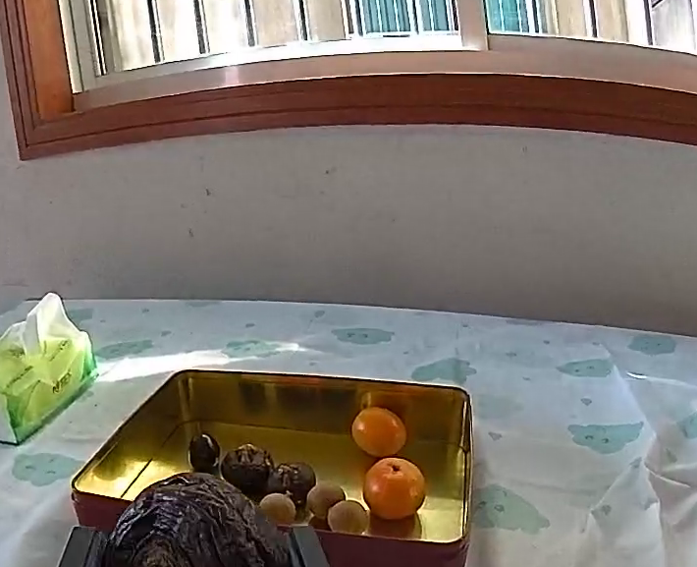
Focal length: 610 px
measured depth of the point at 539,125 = 0.731 metres
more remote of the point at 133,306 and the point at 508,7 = the point at 508,7
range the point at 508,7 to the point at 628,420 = 0.688 metres
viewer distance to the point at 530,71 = 0.770 metres
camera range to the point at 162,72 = 0.965 metres
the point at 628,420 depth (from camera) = 0.469 metres
